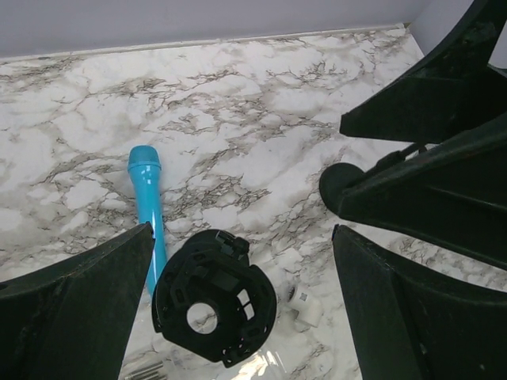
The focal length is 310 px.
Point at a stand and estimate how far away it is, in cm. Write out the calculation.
Location: (238, 289)
Edges: (192, 351), (245, 240)
Apparent size = sqrt((245 - 192)^2 + (351 - 240)^2) = 123 px
True size ≈ 10.8 cm
Depth = focal length * true size / apparent size = 310 * 10.8 / 123 = 27.2 cm
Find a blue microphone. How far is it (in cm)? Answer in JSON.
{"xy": [148, 202], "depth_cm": 44.5}
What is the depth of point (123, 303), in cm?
11.4
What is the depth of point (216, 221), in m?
0.50
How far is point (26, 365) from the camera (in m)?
0.07
